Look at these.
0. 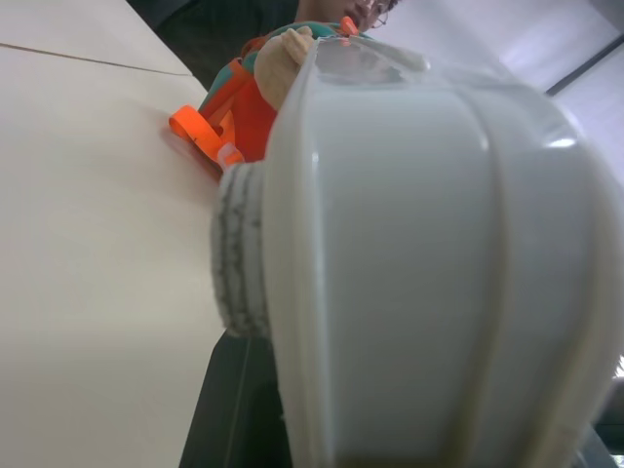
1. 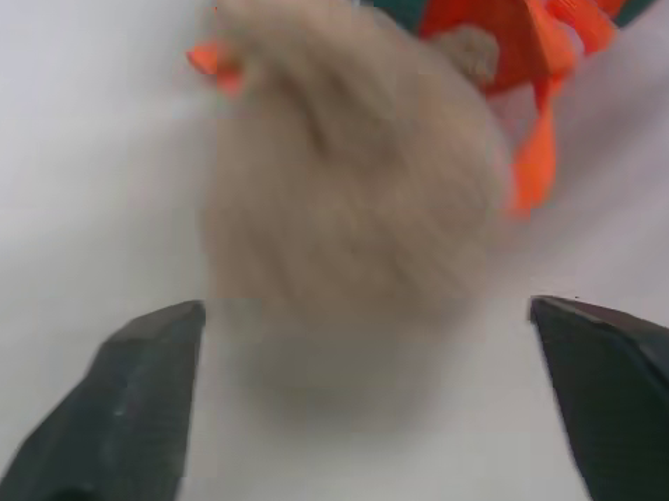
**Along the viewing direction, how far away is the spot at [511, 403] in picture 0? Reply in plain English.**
The depth is 2.1 inches.

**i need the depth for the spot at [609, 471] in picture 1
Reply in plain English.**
Somewhere near 3.1 inches.

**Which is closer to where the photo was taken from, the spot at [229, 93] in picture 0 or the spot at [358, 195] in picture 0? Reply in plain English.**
The spot at [358, 195] in picture 0 is closer to the camera.

